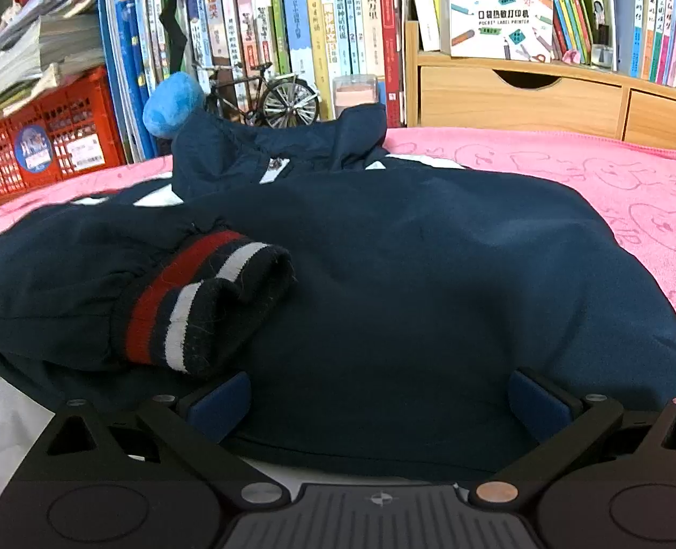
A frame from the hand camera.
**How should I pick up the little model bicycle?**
Lift it gently by its frame so the thin wheels and handlebars don't bend.

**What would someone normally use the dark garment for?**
Wearing to keep warm

**Need to know if the point at column 320, row 17 is further from the camera than point column 416, row 239. Yes or no?**
yes

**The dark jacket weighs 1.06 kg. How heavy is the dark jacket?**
The dark jacket weighs 1.06 kg.

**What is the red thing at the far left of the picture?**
It is a red plastic basket with slotted sides, with papers piled in it.

